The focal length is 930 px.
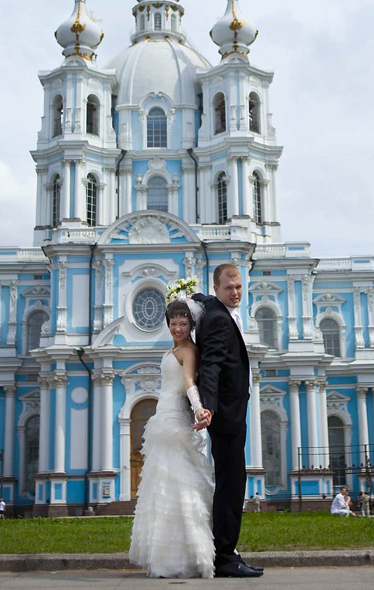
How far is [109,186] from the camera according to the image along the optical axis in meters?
41.8

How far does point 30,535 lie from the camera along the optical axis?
14264 millimetres

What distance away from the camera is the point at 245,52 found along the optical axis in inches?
1701

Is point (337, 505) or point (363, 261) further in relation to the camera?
point (363, 261)

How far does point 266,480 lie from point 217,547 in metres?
30.4

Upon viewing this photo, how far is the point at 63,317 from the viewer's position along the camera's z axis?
3520 cm

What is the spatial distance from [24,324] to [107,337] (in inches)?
252

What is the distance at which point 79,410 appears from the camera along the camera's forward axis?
34575 mm

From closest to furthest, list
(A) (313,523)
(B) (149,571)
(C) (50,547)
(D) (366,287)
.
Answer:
(B) (149,571)
(C) (50,547)
(A) (313,523)
(D) (366,287)

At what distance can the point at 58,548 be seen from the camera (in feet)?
35.3

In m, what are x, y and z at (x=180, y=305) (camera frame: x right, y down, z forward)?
(-0.05, 0.09, 7.99)

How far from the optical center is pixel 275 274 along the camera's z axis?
39.2 meters

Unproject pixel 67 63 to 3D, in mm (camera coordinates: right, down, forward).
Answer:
(-5406, -10504, 41899)

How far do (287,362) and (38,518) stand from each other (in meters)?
13.8

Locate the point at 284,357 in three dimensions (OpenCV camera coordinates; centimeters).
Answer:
(392, 251, 3783)

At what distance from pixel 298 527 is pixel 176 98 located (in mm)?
30016

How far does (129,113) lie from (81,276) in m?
10.8

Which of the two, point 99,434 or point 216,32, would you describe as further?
point 216,32

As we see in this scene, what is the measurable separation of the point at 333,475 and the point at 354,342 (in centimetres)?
634

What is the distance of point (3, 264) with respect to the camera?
39325 mm

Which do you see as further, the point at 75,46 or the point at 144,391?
the point at 75,46

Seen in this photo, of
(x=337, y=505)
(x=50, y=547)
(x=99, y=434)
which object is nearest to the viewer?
(x=50, y=547)

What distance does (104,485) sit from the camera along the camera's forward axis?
33041 mm
